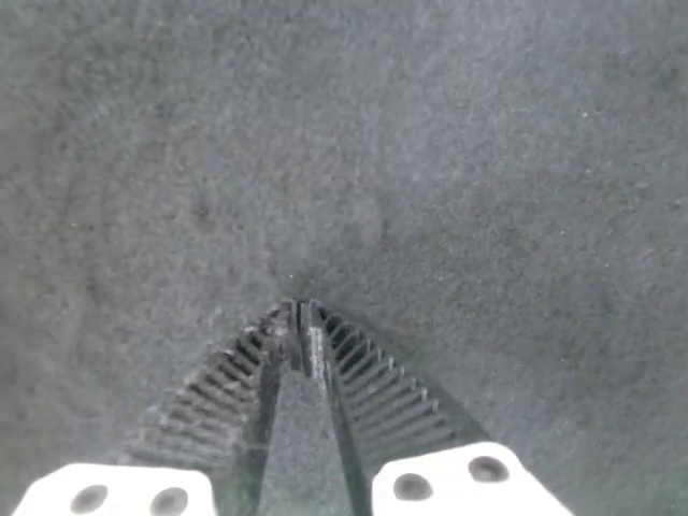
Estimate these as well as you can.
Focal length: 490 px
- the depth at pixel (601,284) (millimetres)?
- Approximately 124 millimetres.
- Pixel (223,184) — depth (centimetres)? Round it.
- 11 centimetres, roughly.
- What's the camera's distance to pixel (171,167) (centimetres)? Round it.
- Close to 11 centimetres.
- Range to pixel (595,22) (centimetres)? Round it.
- Estimated at 11 centimetres.
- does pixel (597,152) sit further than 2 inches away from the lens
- Yes
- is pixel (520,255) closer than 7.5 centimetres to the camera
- No
